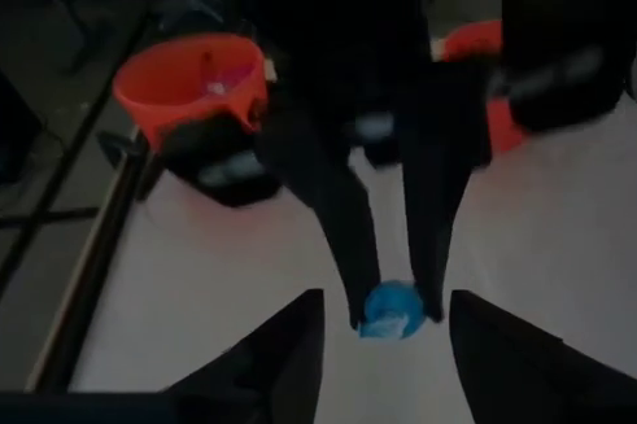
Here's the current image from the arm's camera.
<question>How far is the small blue candy near (395,309) from me, looking through this camera? [millimeters] Just the number.</question>
<answer>139</answer>
<question>is it lined up with the small blue candy near (395,309) within 30 mm or not
Reply YES or NO.</question>
<answer>YES.</answer>
